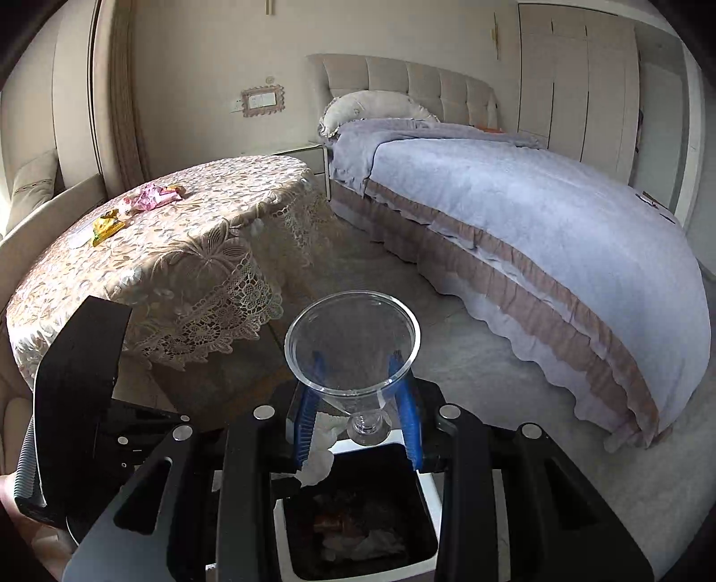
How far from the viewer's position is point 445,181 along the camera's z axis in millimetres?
790

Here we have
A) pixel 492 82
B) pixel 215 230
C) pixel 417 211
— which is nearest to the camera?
pixel 215 230

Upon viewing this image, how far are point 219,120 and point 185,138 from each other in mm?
229

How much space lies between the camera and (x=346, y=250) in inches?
50.86

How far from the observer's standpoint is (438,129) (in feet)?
4.43

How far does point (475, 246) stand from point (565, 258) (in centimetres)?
30.0

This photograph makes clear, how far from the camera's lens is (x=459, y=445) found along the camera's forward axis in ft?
0.20

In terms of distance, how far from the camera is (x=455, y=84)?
171.6cm

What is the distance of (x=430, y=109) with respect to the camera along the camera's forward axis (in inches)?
67.99

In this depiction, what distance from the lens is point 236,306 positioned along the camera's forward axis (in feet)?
1.04

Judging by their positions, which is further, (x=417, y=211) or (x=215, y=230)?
(x=417, y=211)

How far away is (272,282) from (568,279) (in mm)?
624

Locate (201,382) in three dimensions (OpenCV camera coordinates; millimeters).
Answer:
(-487, 274, 726)

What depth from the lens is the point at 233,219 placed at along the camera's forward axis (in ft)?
0.91

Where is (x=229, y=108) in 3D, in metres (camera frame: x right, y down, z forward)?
(-0.769, -1.116, 1.244)

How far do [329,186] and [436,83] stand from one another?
4.279 ft

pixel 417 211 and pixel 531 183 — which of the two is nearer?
pixel 531 183

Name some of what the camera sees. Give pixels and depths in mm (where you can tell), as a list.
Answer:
- white bin (429, 506): 249 mm
- clear cup (353, 344)
- bed (559, 215): 497 mm
